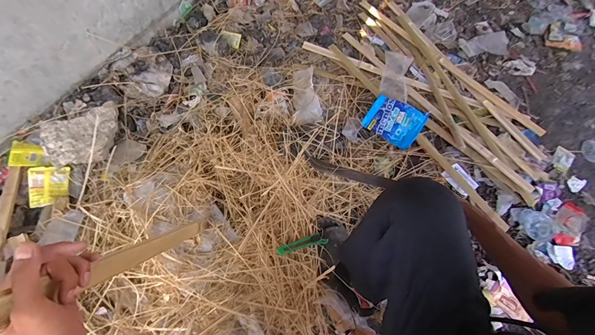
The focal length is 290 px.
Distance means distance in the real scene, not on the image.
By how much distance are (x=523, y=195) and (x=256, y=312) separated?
896 mm

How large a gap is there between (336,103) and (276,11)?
58.9 centimetres

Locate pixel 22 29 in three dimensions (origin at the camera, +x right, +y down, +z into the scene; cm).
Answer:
(-76.2, -38.2, 81.3)

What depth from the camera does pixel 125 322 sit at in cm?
73.1

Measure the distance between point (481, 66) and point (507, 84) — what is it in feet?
0.390

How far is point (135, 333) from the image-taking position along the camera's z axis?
0.717m

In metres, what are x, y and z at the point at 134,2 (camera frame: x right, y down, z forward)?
(-0.588, -0.594, 1.057)

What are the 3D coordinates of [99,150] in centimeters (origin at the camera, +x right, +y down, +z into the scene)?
(-61.5, -5.4, 91.3)

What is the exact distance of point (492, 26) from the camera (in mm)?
1240

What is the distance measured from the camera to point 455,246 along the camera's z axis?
460 millimetres

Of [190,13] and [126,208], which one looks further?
[190,13]

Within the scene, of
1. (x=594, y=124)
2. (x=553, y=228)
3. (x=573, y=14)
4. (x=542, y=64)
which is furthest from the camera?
(x=573, y=14)

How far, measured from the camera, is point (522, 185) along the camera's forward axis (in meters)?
0.941

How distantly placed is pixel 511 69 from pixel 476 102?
0.766 feet

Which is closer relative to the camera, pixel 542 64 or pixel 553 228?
pixel 553 228

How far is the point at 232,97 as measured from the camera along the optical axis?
97.6 centimetres

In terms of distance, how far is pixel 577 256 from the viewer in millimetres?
878

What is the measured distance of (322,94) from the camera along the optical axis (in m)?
1.075

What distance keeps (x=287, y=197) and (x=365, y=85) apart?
56.2 cm

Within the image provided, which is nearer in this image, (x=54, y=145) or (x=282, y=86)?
(x=54, y=145)

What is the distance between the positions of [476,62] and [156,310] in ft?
4.635

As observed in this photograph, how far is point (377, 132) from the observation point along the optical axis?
1.040m

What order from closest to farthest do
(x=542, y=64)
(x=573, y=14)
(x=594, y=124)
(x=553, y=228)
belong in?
(x=553, y=228), (x=594, y=124), (x=542, y=64), (x=573, y=14)
